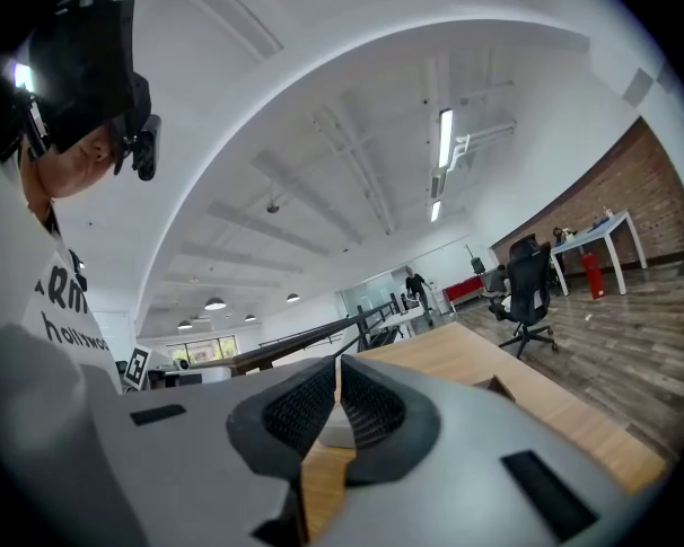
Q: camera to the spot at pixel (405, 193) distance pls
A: Approximately 345.1 cm
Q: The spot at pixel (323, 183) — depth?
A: Approximately 269.1 cm
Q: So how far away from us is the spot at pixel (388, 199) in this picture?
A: Approximately 351.9 cm
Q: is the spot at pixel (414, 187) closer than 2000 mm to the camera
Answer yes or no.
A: No
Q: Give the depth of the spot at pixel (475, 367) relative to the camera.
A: Approximately 33.5 cm
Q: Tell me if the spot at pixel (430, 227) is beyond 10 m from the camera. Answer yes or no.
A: No
